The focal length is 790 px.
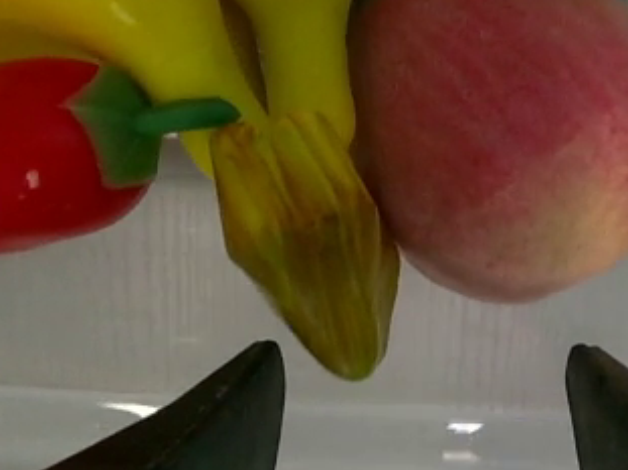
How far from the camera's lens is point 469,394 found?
24.5cm

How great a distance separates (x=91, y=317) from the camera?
24.2 cm

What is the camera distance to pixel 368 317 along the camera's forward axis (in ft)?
0.436

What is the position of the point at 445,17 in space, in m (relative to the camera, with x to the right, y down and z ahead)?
(0.025, -0.042, 0.151)

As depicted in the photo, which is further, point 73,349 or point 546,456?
point 73,349

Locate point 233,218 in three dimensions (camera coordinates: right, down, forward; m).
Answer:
(-0.012, -0.002, 0.125)

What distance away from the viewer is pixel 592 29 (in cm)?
14.6

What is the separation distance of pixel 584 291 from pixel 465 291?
8.0 centimetres

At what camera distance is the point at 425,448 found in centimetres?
15.0

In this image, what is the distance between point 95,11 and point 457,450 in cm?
10.1

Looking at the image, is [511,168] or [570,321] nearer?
[511,168]

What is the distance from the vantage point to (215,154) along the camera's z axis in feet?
0.424

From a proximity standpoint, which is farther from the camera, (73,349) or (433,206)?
(73,349)

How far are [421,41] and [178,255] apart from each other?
10.9cm

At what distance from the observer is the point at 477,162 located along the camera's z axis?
14.5cm

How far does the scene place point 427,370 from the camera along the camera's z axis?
24.2 cm
